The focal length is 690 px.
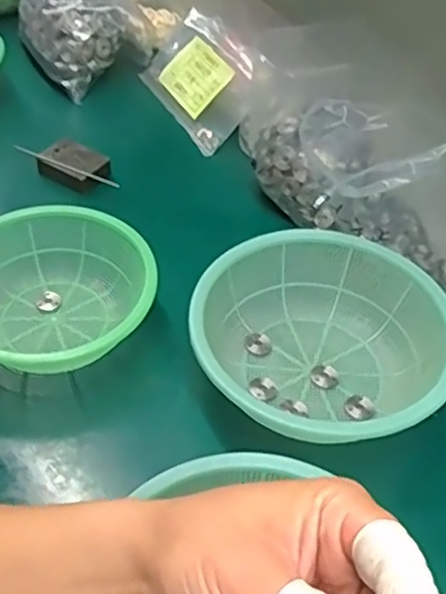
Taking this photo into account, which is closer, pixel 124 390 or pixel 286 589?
pixel 286 589

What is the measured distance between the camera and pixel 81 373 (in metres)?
0.520

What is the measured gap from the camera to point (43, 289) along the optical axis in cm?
57.9

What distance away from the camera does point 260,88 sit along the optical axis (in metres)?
0.716

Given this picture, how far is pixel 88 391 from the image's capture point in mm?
523

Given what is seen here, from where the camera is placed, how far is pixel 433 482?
18.85 inches

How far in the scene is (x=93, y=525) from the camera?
27.9cm

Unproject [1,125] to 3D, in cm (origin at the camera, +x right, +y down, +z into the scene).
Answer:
(-24.9, -19.3, 76.3)

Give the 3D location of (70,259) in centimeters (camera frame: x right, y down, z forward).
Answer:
(-13.3, -3.2, 59.3)

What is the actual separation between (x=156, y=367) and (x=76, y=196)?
22.3 centimetres

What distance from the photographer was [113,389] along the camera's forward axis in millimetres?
525

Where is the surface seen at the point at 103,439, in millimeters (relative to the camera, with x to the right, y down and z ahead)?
(-93, 112, 528)

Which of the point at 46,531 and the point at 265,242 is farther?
the point at 265,242

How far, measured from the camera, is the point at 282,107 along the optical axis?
705 mm

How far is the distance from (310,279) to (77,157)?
27.3 cm

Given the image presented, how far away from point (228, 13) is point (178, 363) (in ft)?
1.488

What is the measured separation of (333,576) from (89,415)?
1.024 ft

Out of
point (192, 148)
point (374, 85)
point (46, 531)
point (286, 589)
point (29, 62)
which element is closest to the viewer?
point (286, 589)

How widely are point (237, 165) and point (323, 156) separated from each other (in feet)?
0.370

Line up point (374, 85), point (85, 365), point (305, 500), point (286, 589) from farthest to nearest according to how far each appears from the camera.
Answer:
point (374, 85) > point (85, 365) > point (305, 500) > point (286, 589)

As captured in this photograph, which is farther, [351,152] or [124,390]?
[351,152]

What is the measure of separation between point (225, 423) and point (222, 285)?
0.359ft

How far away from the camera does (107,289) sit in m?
0.583
